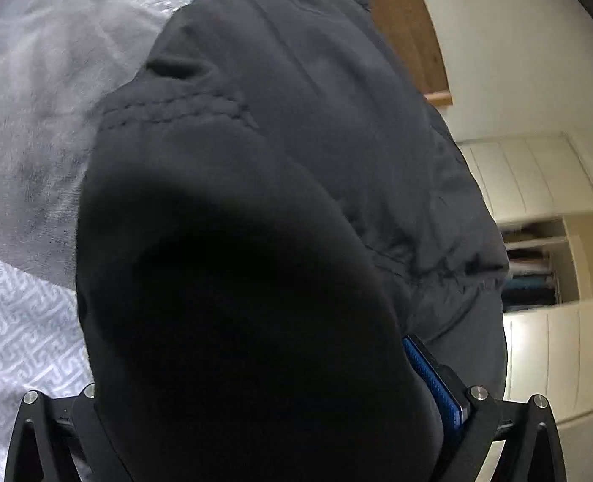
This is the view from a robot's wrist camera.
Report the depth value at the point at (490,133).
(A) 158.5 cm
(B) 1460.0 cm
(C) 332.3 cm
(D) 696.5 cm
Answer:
(A)
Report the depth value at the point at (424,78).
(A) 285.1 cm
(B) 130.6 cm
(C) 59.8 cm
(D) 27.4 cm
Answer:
(B)
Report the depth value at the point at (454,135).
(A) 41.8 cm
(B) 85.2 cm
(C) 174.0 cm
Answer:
(C)
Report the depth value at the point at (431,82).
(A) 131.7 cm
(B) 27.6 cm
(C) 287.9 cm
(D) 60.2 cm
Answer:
(A)
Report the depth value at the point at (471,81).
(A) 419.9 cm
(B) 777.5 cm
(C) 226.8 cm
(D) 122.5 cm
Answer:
(D)
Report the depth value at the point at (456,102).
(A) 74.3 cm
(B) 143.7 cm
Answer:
(B)
